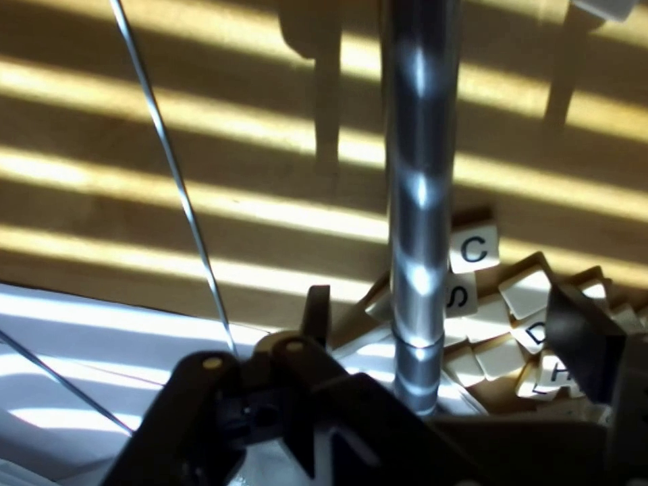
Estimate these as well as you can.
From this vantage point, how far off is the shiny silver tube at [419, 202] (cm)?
13.7 cm
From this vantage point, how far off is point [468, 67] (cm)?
15.6 cm
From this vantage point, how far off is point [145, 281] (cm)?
19.1 cm
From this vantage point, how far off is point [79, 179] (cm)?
17.1 cm
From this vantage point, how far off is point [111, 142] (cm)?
16.5 cm
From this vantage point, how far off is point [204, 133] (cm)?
16.5 cm
